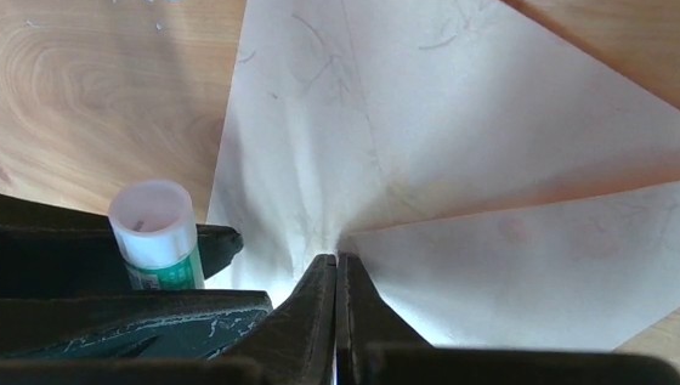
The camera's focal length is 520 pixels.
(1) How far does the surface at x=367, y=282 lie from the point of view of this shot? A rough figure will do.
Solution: I'd estimate 117 mm.
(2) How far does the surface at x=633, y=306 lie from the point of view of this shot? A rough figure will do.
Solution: I'd estimate 107 mm.
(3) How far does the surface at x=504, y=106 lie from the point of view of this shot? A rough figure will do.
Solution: I'd estimate 101 mm.
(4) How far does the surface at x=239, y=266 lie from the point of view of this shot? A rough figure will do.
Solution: I'd estimate 182 mm.
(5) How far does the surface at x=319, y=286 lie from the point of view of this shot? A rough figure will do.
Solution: I'd estimate 114 mm.
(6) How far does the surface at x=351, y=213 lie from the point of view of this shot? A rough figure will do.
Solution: I'd estimate 139 mm.
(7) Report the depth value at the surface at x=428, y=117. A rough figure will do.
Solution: 112 mm.
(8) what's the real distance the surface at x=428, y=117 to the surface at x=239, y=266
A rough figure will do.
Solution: Best guess: 98 mm.
